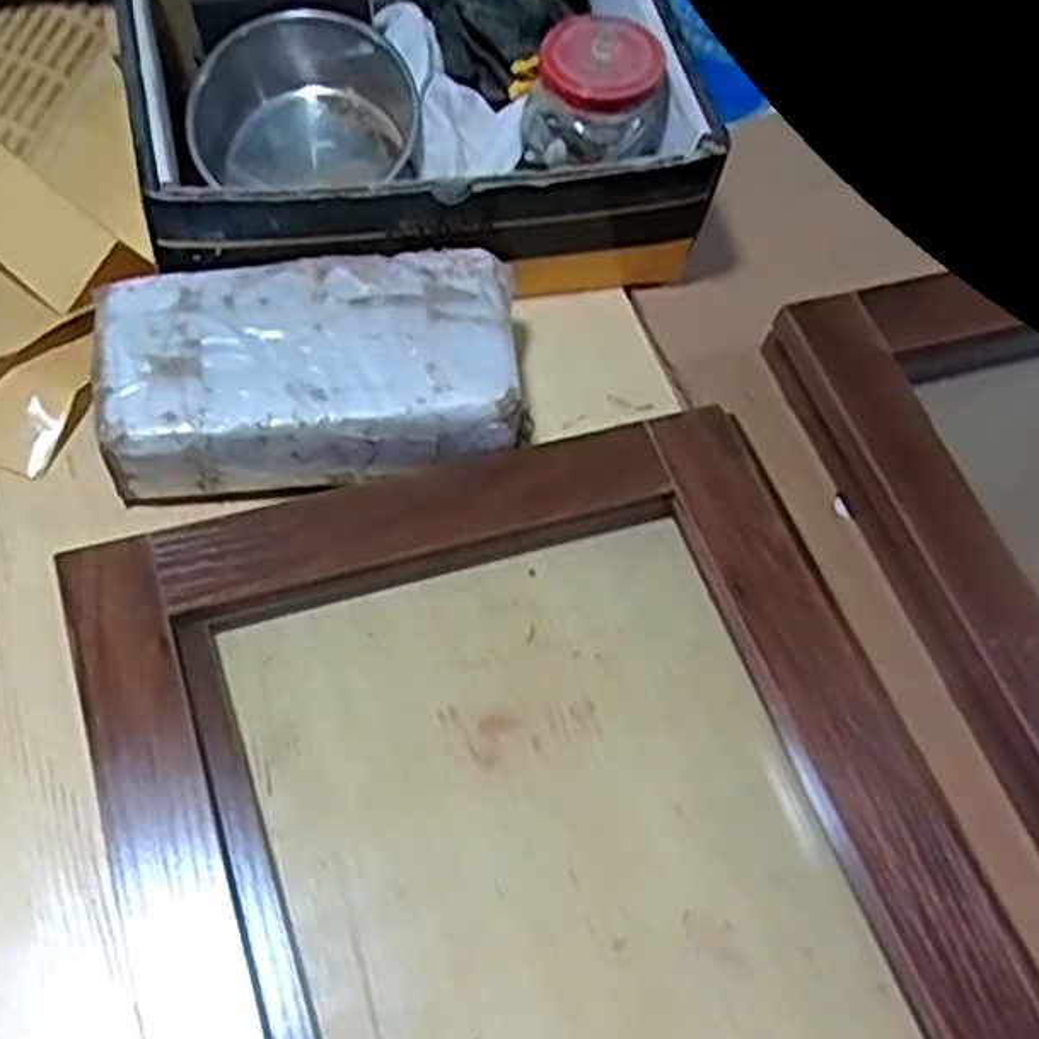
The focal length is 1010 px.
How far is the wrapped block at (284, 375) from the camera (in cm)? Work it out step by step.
Edge pixels: (95, 397), (519, 353)
Real span ≈ 21.7 cm
Span in pixels = sqrt((519 - 95)^2 + (397 - 353)^2) = 426 px
Distance from the camera = focal length * real span / span in pixels = 1010 * 21.7 / 426 = 51.4 cm
